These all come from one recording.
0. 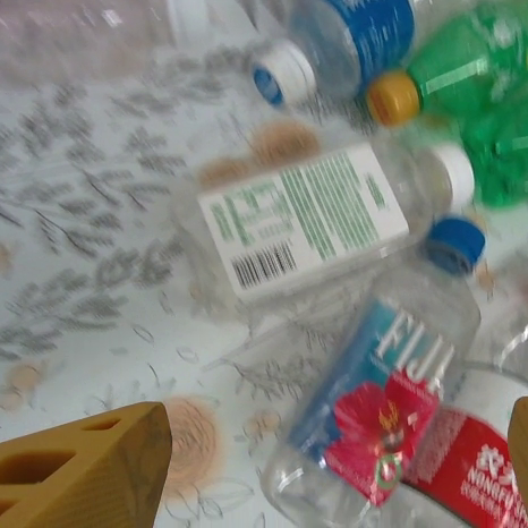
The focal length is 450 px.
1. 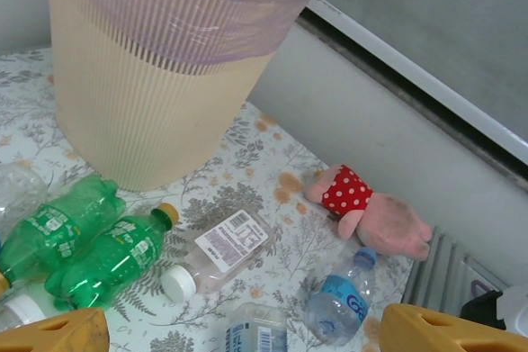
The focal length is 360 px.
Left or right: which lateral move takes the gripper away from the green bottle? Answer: right
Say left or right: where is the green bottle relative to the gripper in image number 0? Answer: right
